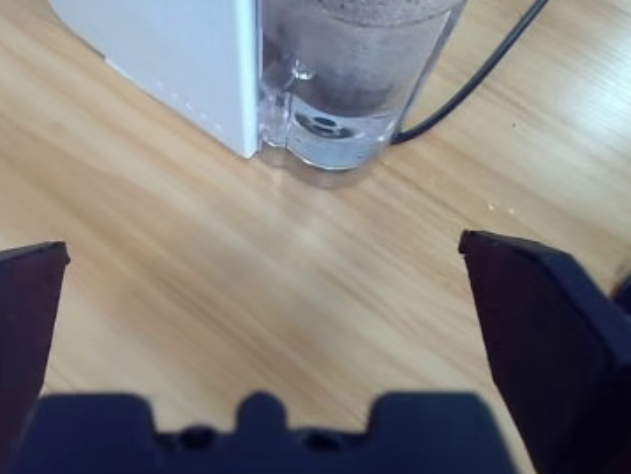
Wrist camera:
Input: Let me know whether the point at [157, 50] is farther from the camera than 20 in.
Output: no
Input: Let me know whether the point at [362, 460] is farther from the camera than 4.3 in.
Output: no
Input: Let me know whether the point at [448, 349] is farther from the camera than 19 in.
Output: no
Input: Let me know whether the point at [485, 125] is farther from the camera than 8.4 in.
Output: yes
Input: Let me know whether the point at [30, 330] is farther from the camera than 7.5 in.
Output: no
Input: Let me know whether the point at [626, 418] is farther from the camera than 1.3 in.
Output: yes
